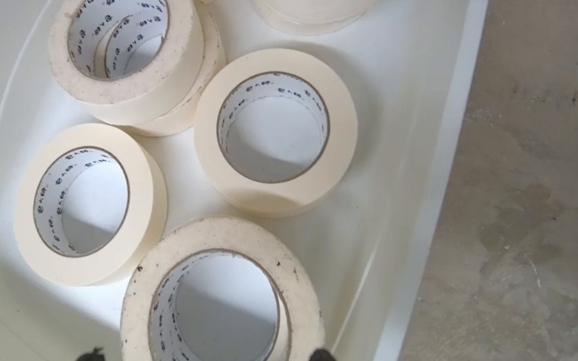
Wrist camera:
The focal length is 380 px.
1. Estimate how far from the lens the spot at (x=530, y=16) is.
about 0.340 m
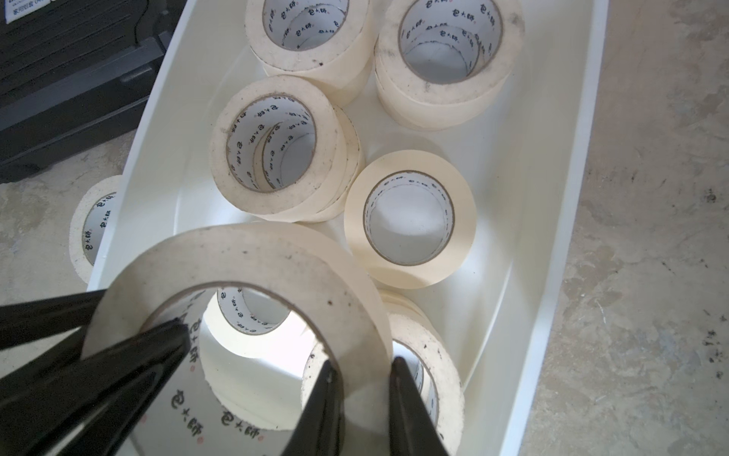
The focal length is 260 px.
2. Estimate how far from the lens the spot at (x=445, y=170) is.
about 0.227 m
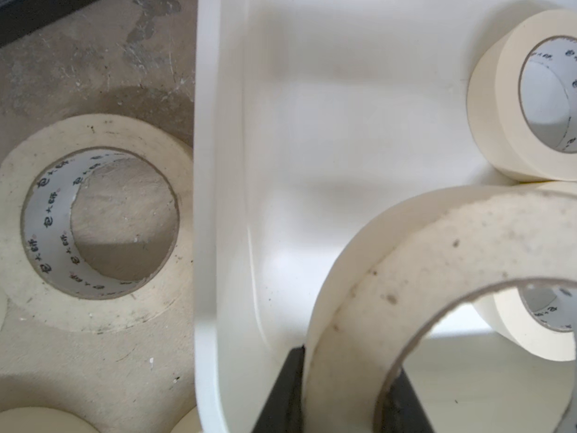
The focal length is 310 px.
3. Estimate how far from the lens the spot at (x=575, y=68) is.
about 0.203 m
